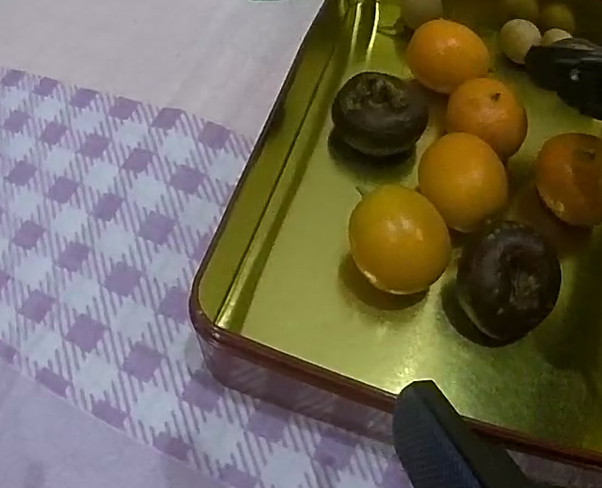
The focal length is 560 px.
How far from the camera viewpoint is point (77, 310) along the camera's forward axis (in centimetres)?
20.6

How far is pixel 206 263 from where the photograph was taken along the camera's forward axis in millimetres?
165

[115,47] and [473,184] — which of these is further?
[115,47]

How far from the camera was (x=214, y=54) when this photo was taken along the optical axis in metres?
0.28

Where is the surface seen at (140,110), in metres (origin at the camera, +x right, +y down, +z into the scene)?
(-0.077, -0.065, 0.259)

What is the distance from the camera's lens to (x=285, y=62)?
27.9 centimetres

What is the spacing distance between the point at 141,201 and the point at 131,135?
0.130ft

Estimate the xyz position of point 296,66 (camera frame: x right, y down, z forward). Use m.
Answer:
(0.000, -0.068, 0.208)

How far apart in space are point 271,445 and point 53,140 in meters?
0.18

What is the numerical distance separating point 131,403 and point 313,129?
5.54 inches

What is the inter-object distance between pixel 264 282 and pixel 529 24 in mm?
205

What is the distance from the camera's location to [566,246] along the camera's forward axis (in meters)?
0.23

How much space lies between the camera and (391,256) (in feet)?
0.64

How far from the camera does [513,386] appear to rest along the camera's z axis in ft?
0.66

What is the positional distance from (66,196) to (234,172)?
3.00 inches

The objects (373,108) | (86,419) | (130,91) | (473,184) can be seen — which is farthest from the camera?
(130,91)

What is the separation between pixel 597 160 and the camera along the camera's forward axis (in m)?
0.21

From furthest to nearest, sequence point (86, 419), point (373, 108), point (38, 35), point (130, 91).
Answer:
point (38, 35) → point (130, 91) → point (373, 108) → point (86, 419)

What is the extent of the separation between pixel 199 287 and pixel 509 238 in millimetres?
113

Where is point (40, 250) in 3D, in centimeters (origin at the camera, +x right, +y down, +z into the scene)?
(-11.0, 0.3, 21.8)

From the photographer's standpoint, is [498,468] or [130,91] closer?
[498,468]

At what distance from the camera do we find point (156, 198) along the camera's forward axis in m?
0.23

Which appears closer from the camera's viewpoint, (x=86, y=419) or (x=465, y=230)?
(x=86, y=419)
